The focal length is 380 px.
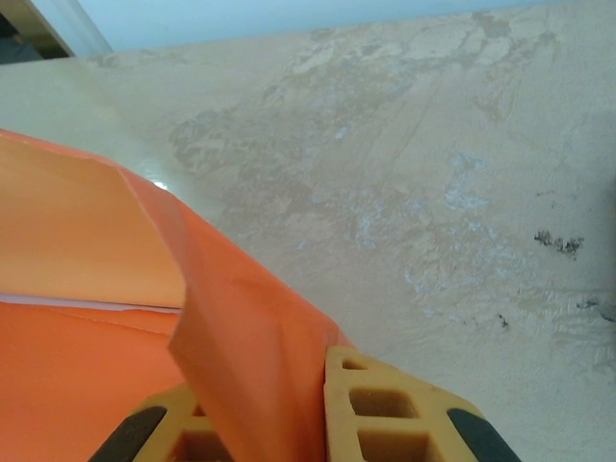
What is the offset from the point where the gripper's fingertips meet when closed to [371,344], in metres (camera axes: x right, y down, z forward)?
(0.045, 0.046, 0.169)

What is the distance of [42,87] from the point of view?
1.559 ft

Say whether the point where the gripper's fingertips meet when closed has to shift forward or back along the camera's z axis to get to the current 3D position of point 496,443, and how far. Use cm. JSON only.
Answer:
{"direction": "back", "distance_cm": 3.8}

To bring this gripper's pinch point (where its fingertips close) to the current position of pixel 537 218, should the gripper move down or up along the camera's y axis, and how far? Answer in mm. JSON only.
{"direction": "up", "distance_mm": 42}

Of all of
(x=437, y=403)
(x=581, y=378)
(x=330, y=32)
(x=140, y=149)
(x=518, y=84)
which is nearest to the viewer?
(x=437, y=403)

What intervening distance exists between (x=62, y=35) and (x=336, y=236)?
52.2cm

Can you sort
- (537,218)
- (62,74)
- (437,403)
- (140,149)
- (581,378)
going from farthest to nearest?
1. (62,74)
2. (140,149)
3. (537,218)
4. (581,378)
5. (437,403)

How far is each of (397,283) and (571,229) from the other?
0.436 ft

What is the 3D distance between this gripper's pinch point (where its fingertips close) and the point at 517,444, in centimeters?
20.2

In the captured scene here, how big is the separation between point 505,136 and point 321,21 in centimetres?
27.9

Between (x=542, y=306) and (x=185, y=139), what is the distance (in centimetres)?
34.5

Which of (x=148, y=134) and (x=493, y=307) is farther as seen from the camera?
(x=148, y=134)

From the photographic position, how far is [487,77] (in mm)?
354

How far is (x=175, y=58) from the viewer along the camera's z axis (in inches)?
17.83

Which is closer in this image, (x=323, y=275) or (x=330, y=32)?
(x=323, y=275)

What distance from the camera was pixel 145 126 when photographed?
40.6 cm

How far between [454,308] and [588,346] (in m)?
0.082

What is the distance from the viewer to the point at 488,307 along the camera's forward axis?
0.854 ft

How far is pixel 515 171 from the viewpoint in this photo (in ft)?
0.997

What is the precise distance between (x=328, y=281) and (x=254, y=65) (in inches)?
10.54

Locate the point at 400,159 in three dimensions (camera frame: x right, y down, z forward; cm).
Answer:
(8.3, -6.0, 32.9)

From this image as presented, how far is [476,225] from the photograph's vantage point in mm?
289

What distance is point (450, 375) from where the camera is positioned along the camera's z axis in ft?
0.805

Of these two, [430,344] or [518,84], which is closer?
[430,344]

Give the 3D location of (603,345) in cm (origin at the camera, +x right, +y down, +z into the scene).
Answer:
(18.8, 7.3, 23.7)

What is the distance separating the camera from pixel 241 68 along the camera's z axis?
42.2 centimetres

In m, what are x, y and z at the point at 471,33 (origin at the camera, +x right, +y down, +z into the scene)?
(0.169, -0.200, 0.384)
